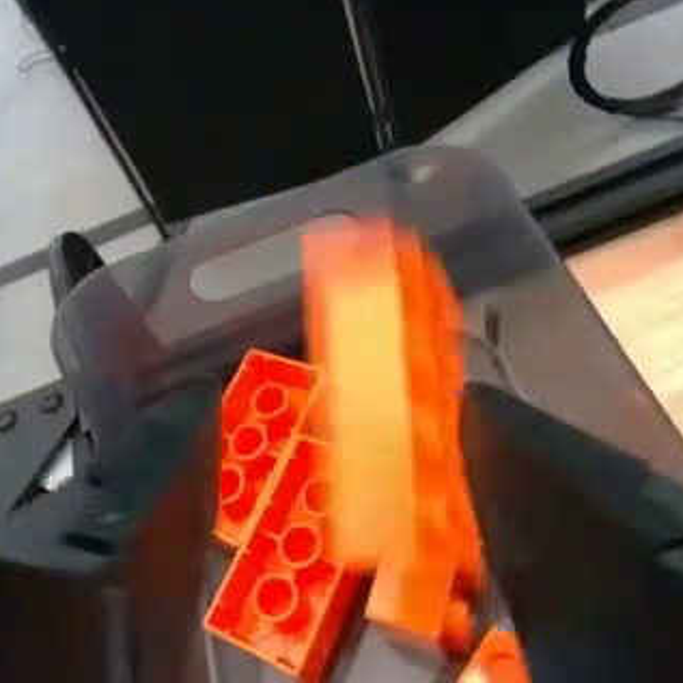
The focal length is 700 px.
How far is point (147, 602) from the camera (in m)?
0.064
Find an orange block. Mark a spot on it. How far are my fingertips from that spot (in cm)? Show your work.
Where the fingertips would meet: pixel (344, 424), depth ≈ 11.0 cm
Orange block: pixel (281, 606), depth ≈ 19.8 cm
Forward = object depth − fingertip depth = 19.8 − 11.0 = 8.8 cm
Right of the fingertips ≈ -1.0 cm
Down from the fingertips ≈ 6.8 cm
Total distance = √(forward² + right² + down²) = √(8.8² + (-1.0)² + 6.8²) = 11.2 cm
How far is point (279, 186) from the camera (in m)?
1.514
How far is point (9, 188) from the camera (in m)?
1.926
